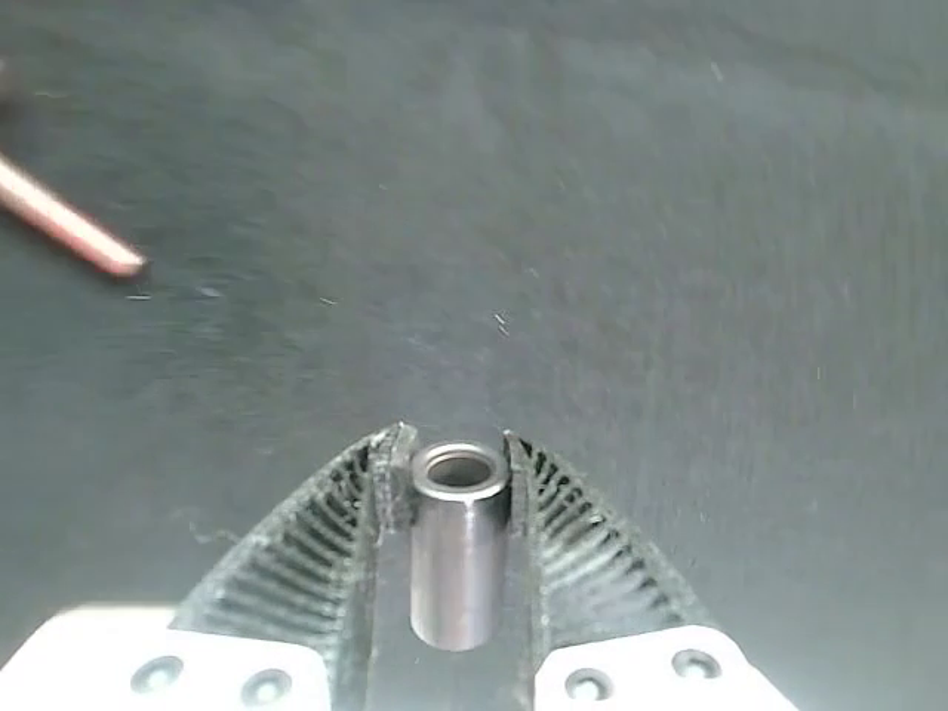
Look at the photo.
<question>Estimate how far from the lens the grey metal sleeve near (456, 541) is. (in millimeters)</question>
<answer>117 mm</answer>
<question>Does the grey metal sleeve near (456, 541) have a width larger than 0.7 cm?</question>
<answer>yep</answer>
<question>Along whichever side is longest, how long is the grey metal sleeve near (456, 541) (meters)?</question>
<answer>0.04 m</answer>
